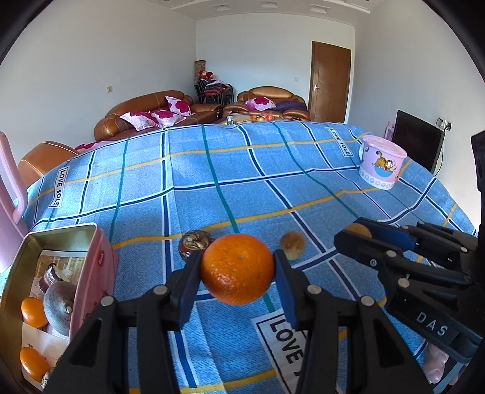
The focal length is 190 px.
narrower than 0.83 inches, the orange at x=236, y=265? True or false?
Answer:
False.
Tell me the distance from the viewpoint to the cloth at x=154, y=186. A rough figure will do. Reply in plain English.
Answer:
It's about 10 inches away.
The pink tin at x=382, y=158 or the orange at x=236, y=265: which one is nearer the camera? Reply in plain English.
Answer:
Closer: the orange
